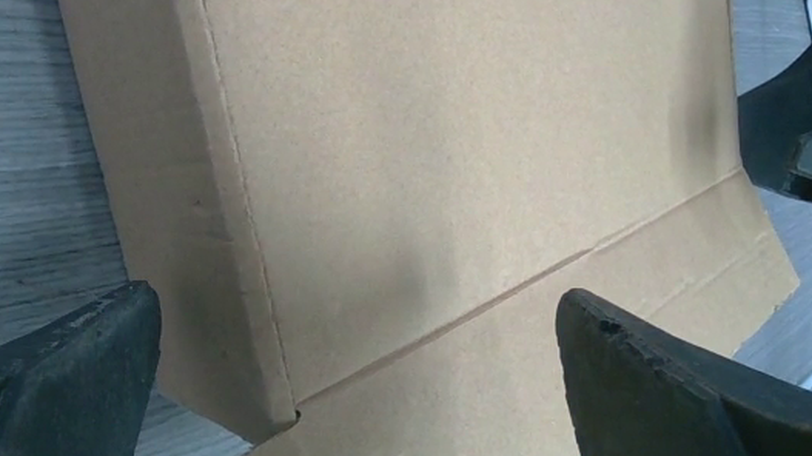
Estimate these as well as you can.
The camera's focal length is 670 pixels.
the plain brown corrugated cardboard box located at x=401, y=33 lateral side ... right
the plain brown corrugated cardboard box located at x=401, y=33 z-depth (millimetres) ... 159
